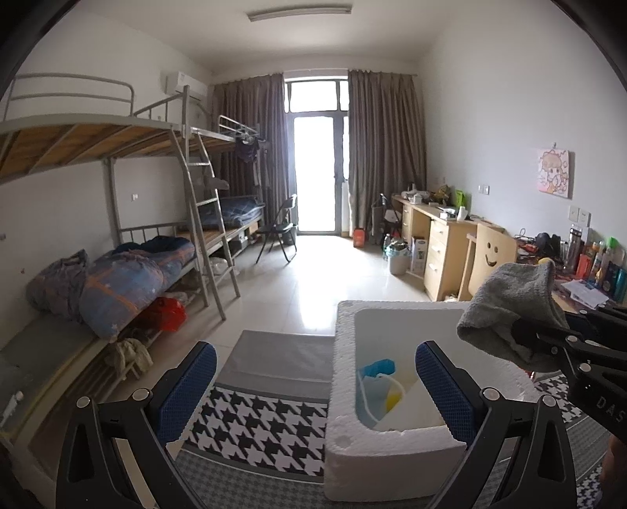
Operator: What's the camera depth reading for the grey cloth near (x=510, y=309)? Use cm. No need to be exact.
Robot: 12
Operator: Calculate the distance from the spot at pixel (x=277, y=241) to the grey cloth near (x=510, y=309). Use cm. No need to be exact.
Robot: 339
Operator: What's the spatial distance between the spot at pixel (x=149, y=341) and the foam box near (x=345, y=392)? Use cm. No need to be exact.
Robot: 163
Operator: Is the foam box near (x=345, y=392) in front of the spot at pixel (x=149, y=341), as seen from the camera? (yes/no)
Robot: Yes
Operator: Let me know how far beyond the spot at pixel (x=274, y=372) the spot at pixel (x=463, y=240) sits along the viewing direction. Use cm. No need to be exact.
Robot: 119
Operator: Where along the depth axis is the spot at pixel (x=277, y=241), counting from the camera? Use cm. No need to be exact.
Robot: 341
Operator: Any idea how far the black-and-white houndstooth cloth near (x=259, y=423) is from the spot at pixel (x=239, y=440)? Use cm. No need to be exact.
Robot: 4
